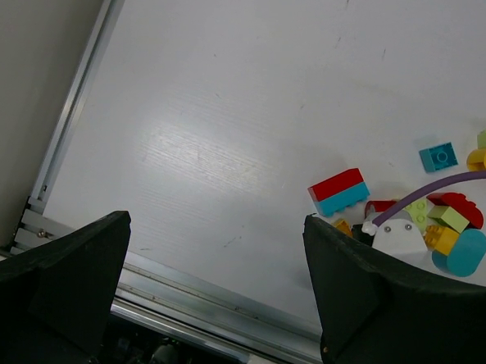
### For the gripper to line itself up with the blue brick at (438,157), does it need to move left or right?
Right

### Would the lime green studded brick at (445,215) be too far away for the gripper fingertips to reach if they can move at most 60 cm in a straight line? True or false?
False

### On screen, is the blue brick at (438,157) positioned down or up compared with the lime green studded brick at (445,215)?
Up

